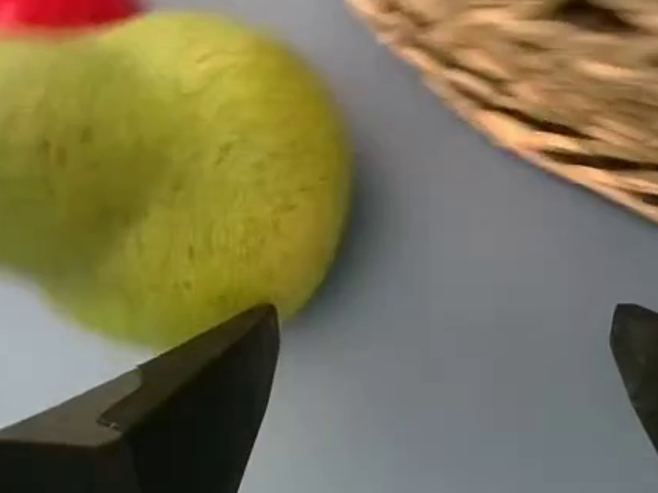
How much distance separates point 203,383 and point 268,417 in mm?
77

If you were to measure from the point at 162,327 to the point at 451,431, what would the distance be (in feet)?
0.248

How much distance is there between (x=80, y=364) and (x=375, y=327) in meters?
0.103

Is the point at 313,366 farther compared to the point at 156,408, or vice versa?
the point at 313,366

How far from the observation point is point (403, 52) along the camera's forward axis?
0.148m

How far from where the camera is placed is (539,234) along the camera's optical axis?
0.422 ft

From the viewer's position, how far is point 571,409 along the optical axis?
117 mm

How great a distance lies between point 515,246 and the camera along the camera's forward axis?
5.14 inches

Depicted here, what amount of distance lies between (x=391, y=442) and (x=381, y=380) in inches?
0.64

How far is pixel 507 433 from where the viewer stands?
4.81 inches

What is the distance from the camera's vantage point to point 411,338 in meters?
0.137

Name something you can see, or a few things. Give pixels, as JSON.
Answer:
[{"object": "yellow-green pear", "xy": [129, 178]}]

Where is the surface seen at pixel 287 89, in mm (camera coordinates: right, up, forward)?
(-9, 36, 118)

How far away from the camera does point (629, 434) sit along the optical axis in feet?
0.365

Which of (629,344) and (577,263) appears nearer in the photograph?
(629,344)

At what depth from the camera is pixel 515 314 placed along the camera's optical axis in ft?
0.417

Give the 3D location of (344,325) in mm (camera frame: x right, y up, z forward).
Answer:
(5, -23, 146)

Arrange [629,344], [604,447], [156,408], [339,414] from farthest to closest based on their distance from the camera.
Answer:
[339,414] > [604,447] > [629,344] > [156,408]
